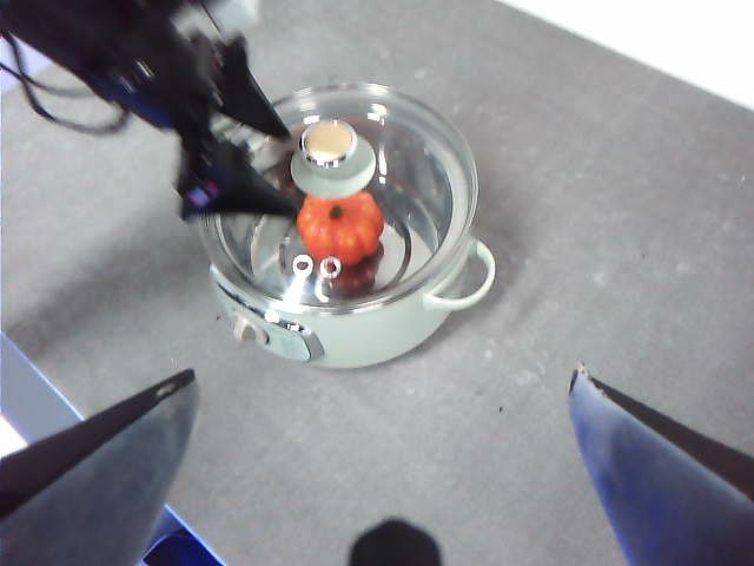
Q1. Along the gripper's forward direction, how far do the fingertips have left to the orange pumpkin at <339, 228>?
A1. Roughly 13.6 in

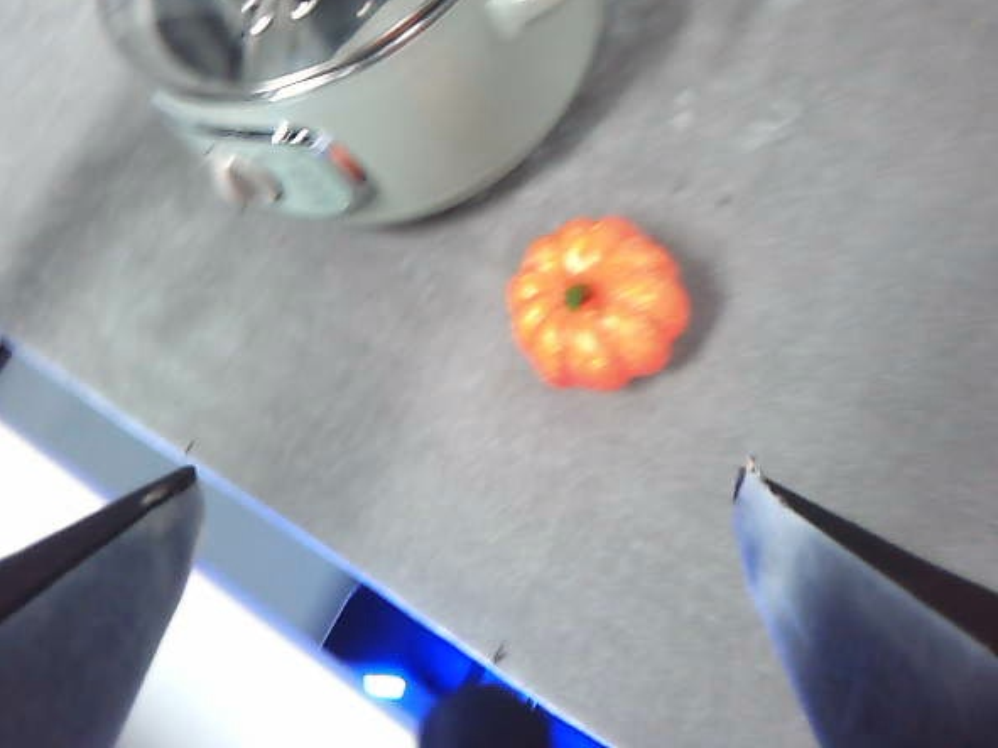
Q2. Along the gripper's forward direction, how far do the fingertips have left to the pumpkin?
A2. Roughly 8.0 in

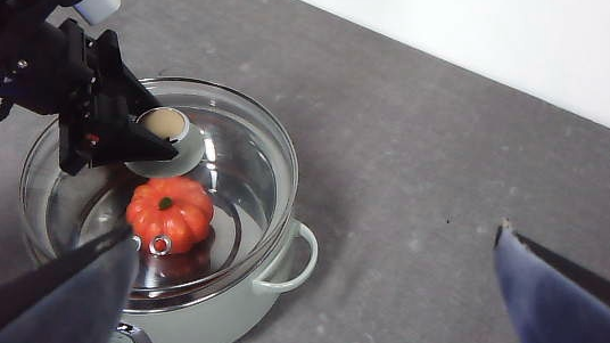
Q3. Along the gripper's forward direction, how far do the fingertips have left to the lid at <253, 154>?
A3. Roughly 14.9 in

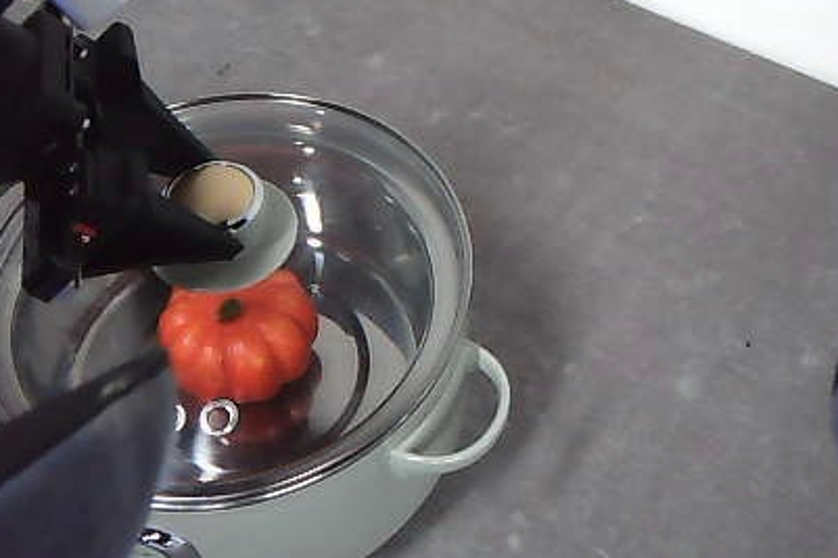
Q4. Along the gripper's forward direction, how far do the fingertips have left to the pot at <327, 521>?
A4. Roughly 9.2 in

